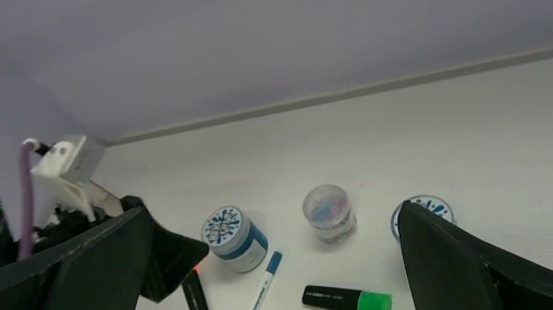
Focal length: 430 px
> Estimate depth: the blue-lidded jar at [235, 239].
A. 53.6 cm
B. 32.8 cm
A. 53.6 cm
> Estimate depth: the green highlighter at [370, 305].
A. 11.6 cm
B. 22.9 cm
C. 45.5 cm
C. 45.5 cm
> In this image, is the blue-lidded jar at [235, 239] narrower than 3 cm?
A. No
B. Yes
A. No
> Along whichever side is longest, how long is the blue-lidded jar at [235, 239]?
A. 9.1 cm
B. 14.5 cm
A. 9.1 cm
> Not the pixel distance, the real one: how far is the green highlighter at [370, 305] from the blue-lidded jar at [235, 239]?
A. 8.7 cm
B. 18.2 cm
B. 18.2 cm
